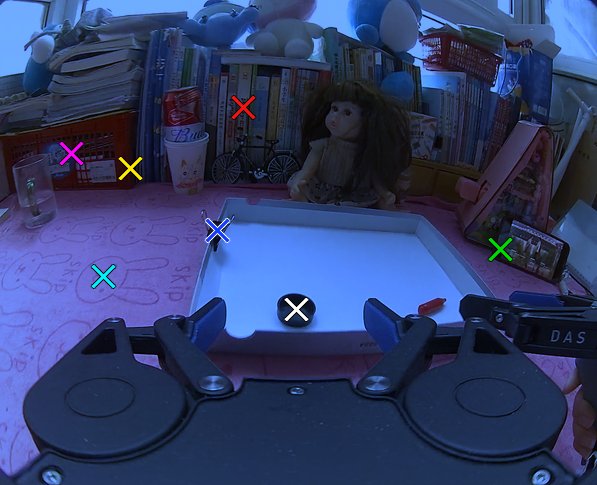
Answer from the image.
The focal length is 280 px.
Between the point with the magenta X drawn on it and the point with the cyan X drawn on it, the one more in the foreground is the point with the cyan X drawn on it.
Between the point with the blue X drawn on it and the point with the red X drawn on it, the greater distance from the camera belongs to the point with the red X drawn on it.
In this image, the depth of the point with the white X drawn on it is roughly 238 mm.
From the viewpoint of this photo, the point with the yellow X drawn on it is 444 mm away.
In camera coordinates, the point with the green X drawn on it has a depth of 383 mm.
